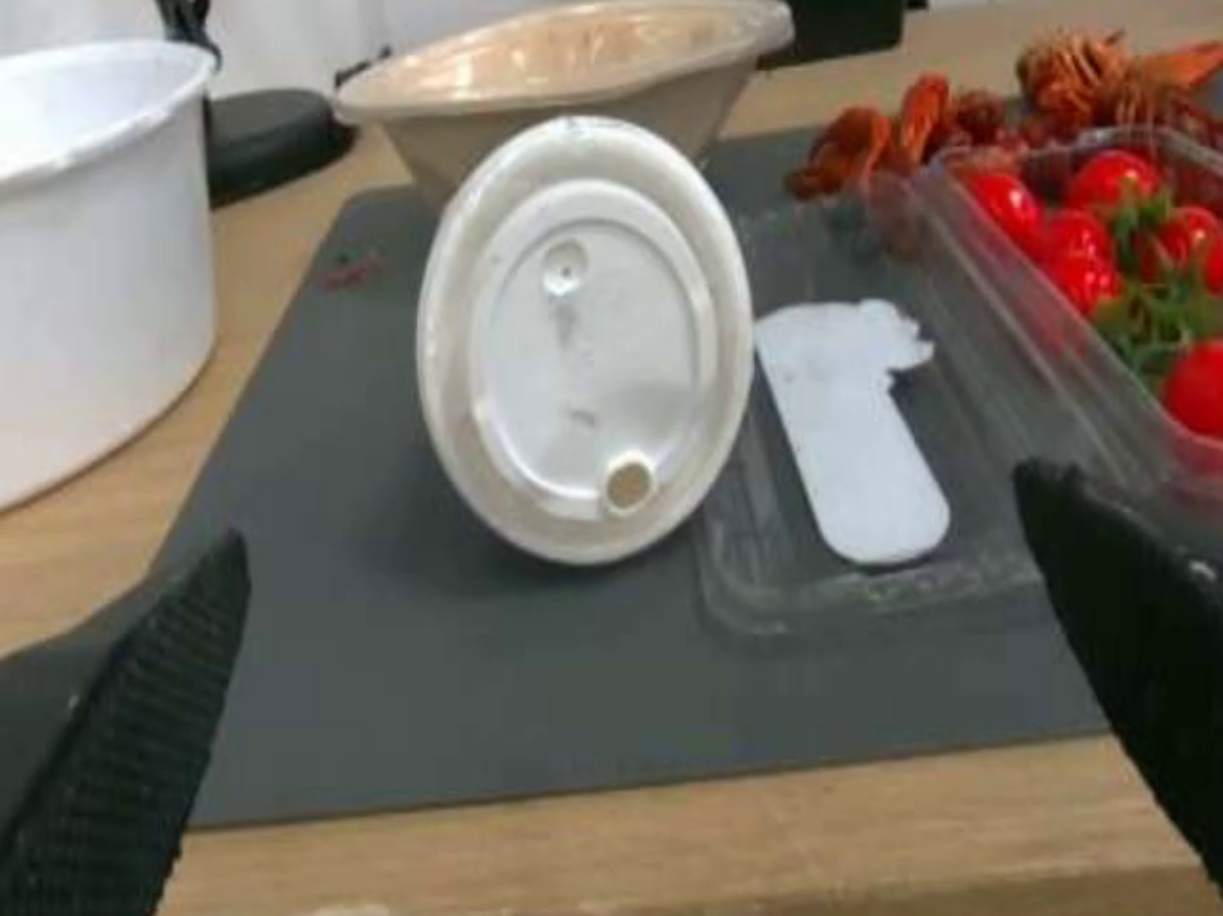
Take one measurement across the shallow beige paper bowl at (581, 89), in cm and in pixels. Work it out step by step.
Real span ≈ 16.4 cm
Edge pixels: (378, 124), (757, 59)
Span in pixels = √((757 - 378)² + (124 - 59)²) = 385 px
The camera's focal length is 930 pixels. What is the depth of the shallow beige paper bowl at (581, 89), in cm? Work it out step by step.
Depth = focal length × real span / span in pixels = 930 × 16.4 / 385 = 39.6 cm
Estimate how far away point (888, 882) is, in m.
0.178
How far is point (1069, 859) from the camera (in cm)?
17.5
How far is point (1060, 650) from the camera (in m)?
0.213
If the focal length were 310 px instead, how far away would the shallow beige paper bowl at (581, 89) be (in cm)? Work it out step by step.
Depth = focal length × real span / span in pixels = 310 × 16.4 / 385 = 13.2 cm
